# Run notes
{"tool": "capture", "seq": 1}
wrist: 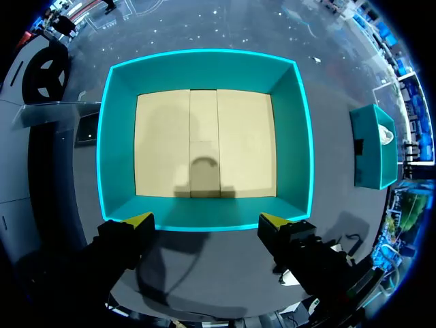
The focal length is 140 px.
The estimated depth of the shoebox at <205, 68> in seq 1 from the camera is 245 millimeters.
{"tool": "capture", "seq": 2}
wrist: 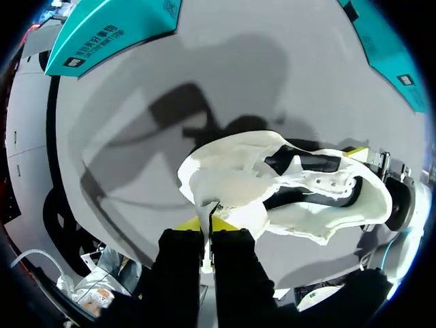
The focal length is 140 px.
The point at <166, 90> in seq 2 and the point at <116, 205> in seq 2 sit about 297 millimeters from each other.
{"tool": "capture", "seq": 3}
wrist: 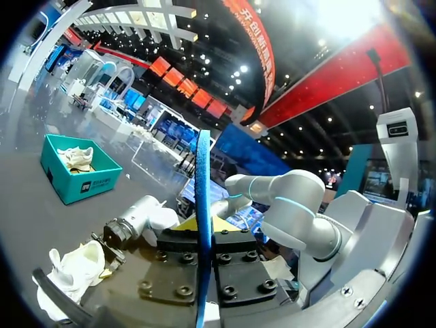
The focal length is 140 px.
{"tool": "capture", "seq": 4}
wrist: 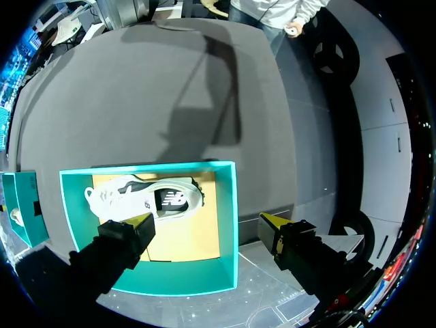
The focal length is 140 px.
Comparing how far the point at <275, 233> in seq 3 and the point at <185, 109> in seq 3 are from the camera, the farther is the point at <185, 109> in seq 3.
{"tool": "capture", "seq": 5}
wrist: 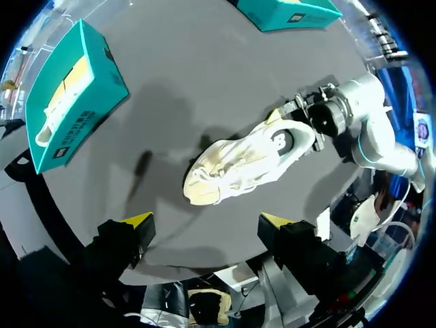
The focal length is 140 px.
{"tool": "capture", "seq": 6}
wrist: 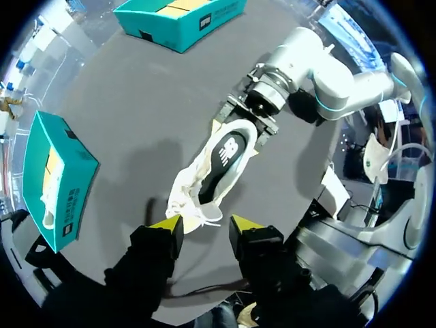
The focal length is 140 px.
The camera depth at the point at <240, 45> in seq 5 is 270 millimeters.
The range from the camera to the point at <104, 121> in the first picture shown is 199 millimeters.
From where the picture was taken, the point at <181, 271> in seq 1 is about 336 millimeters away.
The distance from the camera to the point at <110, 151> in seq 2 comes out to 258 millimeters.
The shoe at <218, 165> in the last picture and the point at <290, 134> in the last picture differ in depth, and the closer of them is the shoe at <218, 165> in the last picture.
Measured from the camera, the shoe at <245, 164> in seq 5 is 248 millimeters away.
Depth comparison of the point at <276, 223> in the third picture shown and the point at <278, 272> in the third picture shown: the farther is the point at <278, 272> in the third picture shown.
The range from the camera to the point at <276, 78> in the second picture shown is 166 millimeters.
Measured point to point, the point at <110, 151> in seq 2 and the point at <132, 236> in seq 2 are 233 millimeters apart.
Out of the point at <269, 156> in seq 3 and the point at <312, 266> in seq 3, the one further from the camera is the point at <269, 156> in seq 3.
